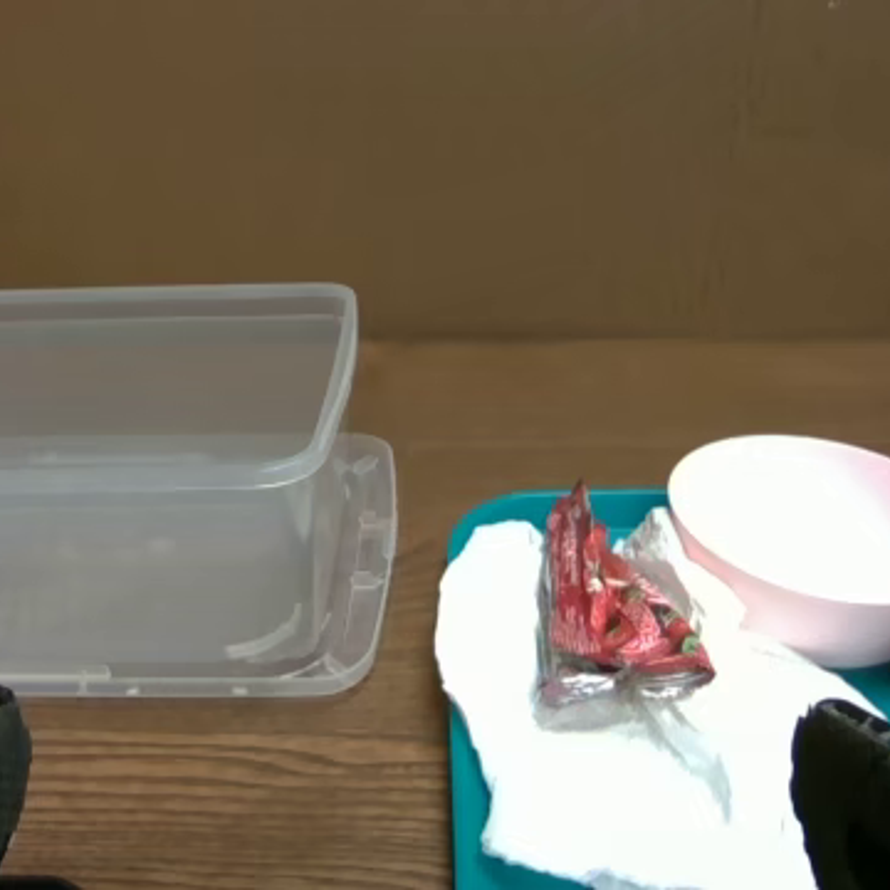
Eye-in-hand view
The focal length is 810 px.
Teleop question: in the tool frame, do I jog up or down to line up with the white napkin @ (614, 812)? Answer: down
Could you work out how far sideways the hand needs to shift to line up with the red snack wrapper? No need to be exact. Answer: right 77 mm
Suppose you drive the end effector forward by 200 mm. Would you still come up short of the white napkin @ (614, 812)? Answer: no
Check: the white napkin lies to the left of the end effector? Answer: no
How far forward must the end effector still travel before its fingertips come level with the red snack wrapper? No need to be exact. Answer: ~168 mm
